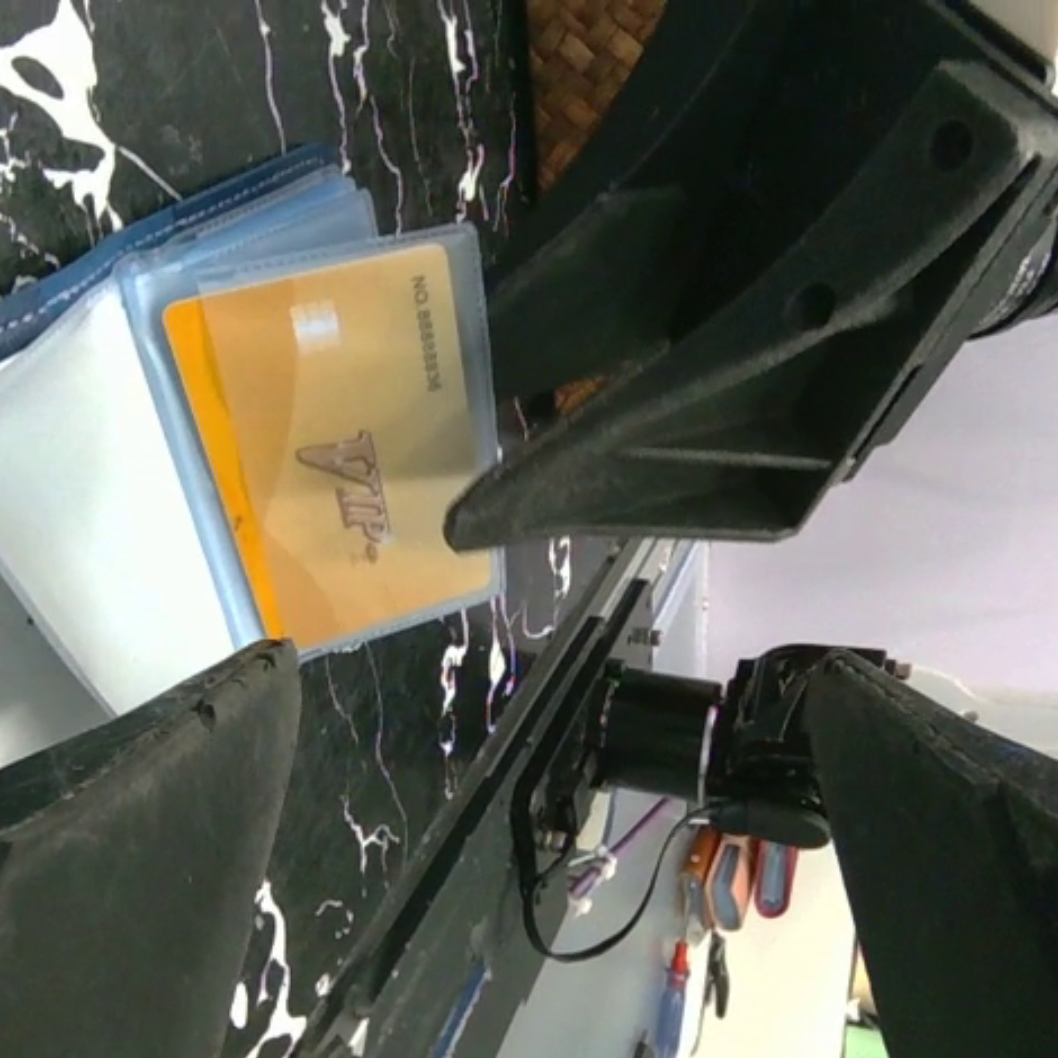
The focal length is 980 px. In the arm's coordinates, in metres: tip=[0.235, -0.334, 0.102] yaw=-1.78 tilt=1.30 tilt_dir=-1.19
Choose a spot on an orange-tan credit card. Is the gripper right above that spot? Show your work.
Orange-tan credit card: pixel (314, 354)
Spot straight below the gripper: (152, 607)
Error right in the picture ~ 0.035 m
Error up in the picture ~ 0.041 m
Picture right, in the arm's axes = (cos(yaw), sin(yaw)) = (cos(-1.78), sin(-1.78)) = (-0.208, -0.978)
Picture up, in the arm's axes = (-sin(yaw), cos(yaw)) = (0.978, -0.208)
Move = error right * picture right + error up * picture up = 0.035 * (-0.208, -0.978) + 0.041 * (0.978, -0.208) = (0.033, -0.043) m
Target = tip + move = (0.235, -0.334) + (0.033, -0.043) = (0.268, -0.377) m
Length of the move = sqrt(0.033**2 + (-0.043)**2) = 0.054 m
Lined up (within 0.02 m)? 0.054 >= 0.02, so no
